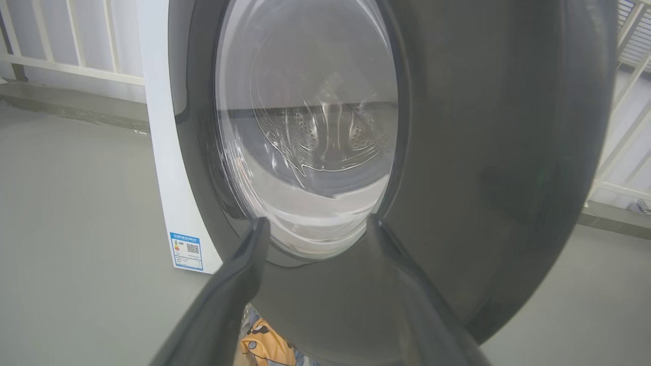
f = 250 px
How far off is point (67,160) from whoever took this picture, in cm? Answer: 92.0
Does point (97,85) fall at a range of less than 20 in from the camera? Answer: Nope.
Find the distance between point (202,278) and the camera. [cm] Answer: 61.9
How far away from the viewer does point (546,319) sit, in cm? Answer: 73.1
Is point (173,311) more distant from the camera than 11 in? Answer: Yep.
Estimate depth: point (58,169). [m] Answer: 0.866
